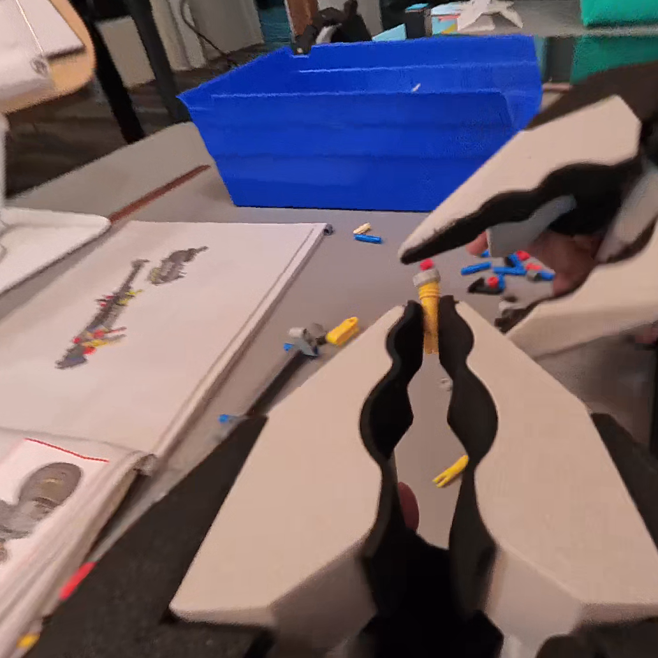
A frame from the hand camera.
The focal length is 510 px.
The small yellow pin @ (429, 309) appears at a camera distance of 14 centimetres.
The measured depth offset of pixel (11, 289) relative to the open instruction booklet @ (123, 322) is 8 centimetres.
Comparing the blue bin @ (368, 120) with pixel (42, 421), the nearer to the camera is pixel (42, 421).
